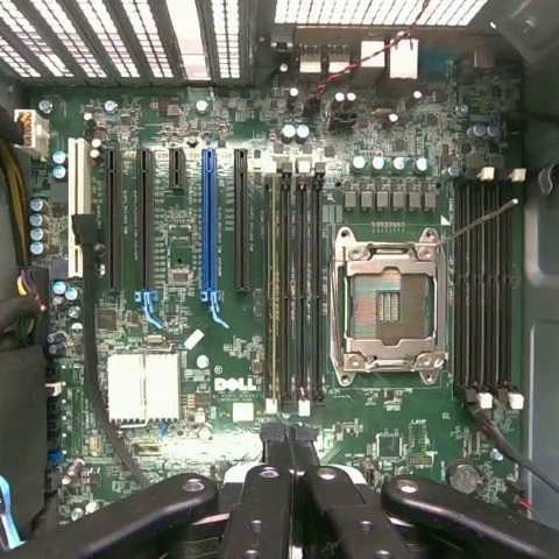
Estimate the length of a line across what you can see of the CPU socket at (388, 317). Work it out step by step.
Physical size ≈ 8.3 cm
Edge pixels: (388, 242), (388, 372)
Apparent size = 372 - 242 = 130 px
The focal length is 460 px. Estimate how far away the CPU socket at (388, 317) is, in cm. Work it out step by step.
Distance from the camera = focal length * physical size / apparent size = 460 * 8.3 / 130 = 29.4 cm
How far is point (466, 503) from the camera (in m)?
0.09
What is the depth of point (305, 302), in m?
0.30
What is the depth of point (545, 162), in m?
0.28
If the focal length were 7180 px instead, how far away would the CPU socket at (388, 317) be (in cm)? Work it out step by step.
Distance from the camera = focal length * physical size / apparent size = 7180 * 8.3 / 130 = 458.4 cm
